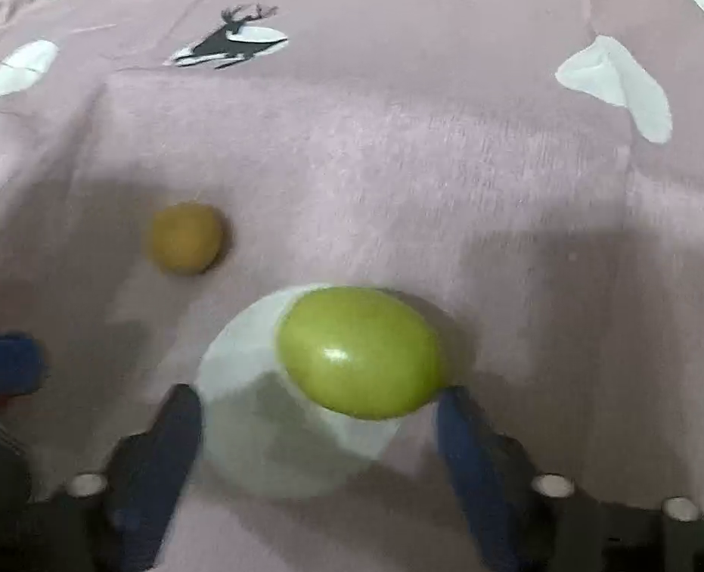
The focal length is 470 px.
distance camera to the point at column 265, row 570	11.7 centimetres
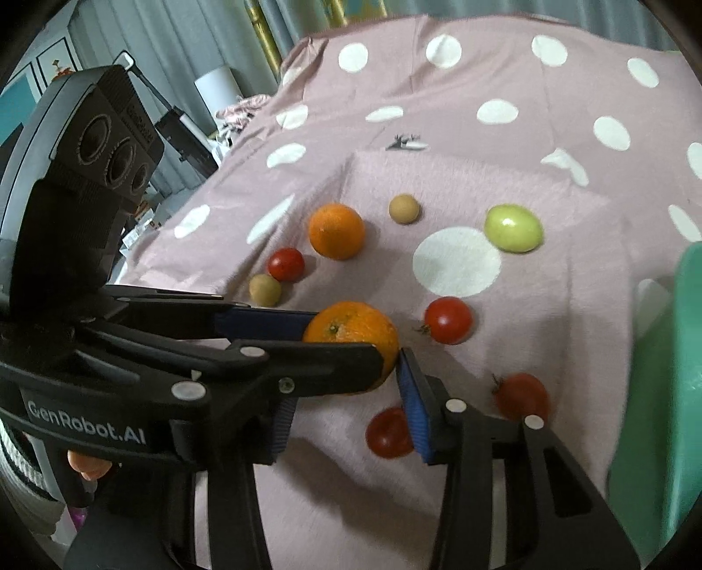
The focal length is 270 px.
distance camera to the point at column 164, row 187	182.0 centimetres
